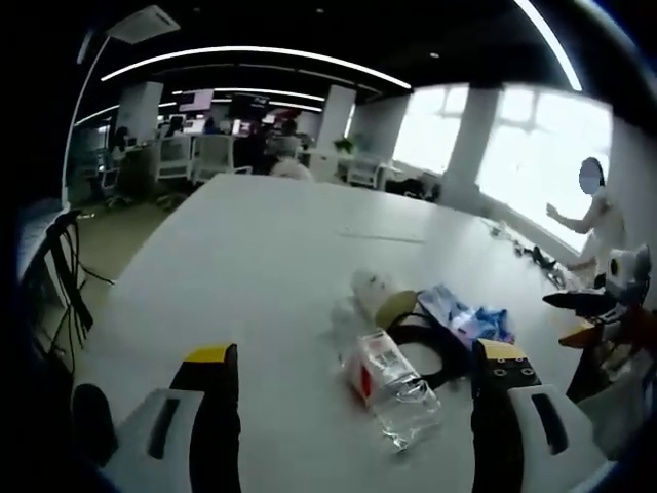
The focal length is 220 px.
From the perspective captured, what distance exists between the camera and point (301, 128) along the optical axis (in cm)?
508.6

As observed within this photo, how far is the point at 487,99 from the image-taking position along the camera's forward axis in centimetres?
208.7

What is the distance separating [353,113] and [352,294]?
654.7 centimetres

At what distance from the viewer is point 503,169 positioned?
2.11 metres

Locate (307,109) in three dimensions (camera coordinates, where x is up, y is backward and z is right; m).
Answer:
(3.881, -4.917, -1.153)

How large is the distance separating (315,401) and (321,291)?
0.18 meters

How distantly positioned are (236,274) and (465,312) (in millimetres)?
382

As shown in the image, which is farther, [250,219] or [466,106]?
[466,106]

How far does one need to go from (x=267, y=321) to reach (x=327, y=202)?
1.826 ft

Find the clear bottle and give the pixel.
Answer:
(388, 382)

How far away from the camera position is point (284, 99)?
453.7 centimetres

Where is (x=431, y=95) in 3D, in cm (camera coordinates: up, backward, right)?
(299.5, -313.8, 155.2)

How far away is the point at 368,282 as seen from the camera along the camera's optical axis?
298 mm

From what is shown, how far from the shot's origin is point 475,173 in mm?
2522

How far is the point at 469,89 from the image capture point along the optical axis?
7.601ft

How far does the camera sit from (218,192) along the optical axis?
60.9 cm

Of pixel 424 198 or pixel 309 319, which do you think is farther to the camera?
pixel 424 198

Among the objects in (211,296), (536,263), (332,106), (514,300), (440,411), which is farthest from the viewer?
(332,106)
